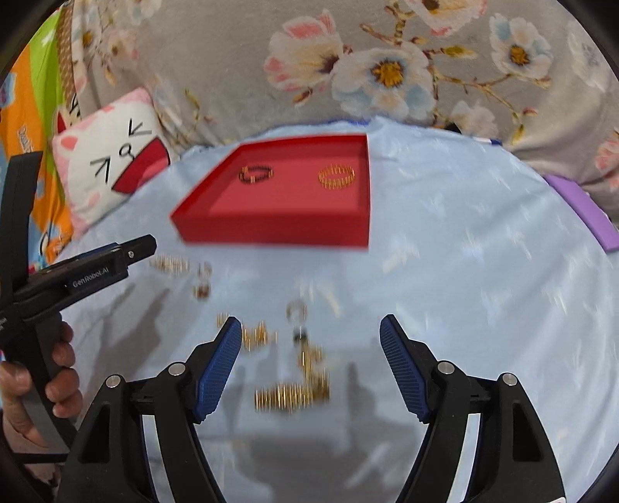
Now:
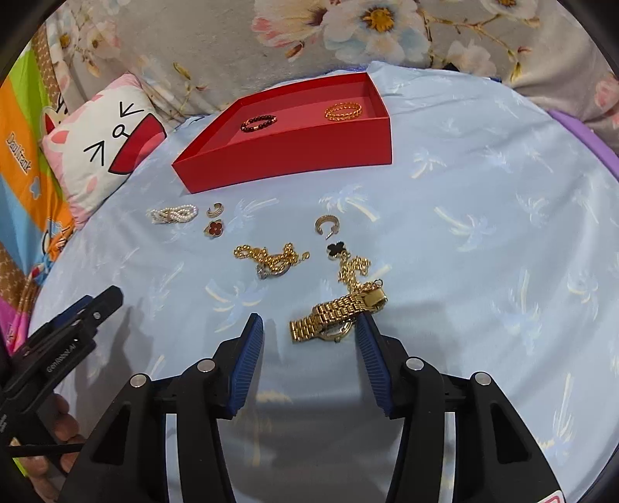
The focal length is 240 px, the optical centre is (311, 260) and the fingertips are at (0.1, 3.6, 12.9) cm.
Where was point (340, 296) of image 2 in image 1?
[296, 381]
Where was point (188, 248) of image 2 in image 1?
[177, 304]
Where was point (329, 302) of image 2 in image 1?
[287, 384]
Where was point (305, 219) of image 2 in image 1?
[279, 299]
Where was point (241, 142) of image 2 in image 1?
[234, 214]
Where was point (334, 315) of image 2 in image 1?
[288, 395]
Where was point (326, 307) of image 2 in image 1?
[284, 388]
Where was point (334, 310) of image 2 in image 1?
[288, 391]
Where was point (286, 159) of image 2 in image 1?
[272, 235]
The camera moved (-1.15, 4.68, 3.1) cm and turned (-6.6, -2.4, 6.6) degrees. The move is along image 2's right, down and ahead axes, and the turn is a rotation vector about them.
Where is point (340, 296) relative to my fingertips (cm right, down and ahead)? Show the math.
Match in image 1: (296, 381)
Lens distortion: too large to triangulate
Estimated depth ≈ 13.8 cm
Right of the camera = (x - centre x) · depth / focal length = (340 - 311) · 13.8 / 240 = 1.7 cm
Down from the camera = (y - centre y) · depth / focal length = (296 - 260) · 13.8 / 240 = 2.1 cm
From the fingertips = (right, down, depth) - fingertips = (1.7, 2.1, 13.8) - (0.1, 3.6, 12.9) = (1.6, -1.5, 0.9) cm
Between the fingers? maybe
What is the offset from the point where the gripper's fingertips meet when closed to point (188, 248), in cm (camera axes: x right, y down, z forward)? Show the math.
Match in image 1: (177, 304)
Lens distortion: too large to triangulate
Estimated depth ≈ 20.2 cm
Right of the camera ≈ -11.4 cm
Down from the camera ≈ -1.1 cm
From the fingertips = (right, down, depth) - fingertips = (-11.4, -1.1, 20.2) - (0.1, 3.6, 12.9) = (-11.5, -4.7, 7.3) cm
Between the fingers? no
